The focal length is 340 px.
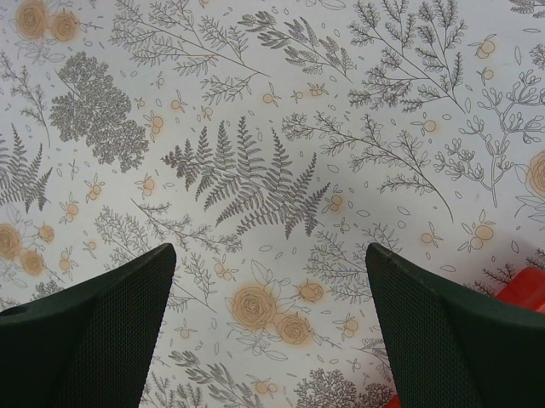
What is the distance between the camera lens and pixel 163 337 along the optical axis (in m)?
0.332

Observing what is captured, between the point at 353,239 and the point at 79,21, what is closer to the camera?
the point at 353,239

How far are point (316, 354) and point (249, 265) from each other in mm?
99

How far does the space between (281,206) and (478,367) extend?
0.232m

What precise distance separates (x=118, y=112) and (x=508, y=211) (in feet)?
1.155

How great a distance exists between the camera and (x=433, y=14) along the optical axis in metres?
0.256

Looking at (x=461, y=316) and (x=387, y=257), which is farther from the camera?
(x=387, y=257)

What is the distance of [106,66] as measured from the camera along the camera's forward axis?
324mm

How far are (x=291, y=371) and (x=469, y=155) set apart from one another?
0.239m

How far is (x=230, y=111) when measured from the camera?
0.299 m

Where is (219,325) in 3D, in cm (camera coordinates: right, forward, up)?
(-5.1, 31.7, -11.3)

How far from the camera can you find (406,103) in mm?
266

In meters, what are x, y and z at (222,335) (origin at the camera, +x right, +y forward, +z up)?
(-0.048, 0.317, -0.122)

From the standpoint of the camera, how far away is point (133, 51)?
1.036ft

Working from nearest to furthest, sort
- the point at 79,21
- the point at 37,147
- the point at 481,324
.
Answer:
the point at 481,324
the point at 79,21
the point at 37,147

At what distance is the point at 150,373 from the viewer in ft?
1.113

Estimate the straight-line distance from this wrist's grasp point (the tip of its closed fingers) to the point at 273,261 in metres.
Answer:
0.154

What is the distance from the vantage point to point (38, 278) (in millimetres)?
362

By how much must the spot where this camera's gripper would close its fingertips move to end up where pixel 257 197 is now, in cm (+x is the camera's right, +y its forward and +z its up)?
(-1.2, 15.0, 2.8)

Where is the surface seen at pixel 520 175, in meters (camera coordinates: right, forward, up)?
(0.188, 0.251, 0.025)

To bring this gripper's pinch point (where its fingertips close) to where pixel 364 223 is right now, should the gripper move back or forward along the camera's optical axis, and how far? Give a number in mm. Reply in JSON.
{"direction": "forward", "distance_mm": 131}

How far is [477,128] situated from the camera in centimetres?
25.6

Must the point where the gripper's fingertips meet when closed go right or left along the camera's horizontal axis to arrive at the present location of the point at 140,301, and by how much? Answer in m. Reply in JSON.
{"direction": "left", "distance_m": 0.043}

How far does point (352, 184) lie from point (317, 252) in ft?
0.214

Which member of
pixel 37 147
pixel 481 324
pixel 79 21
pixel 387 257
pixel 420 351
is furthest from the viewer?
pixel 37 147

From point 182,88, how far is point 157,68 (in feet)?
0.109

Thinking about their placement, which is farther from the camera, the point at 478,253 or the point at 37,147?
the point at 37,147
